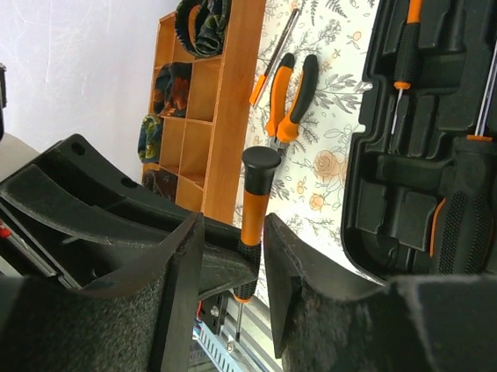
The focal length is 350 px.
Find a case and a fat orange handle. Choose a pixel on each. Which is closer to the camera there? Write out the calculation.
Case: at (399, 179), depth ≈ 26.4 cm
Fat orange handle: at (287, 132), depth ≈ 36.6 cm
Comparison: 26.4 < 36.6
Answer: case
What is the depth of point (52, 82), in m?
0.64
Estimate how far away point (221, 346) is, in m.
0.48
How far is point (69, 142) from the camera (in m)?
0.18
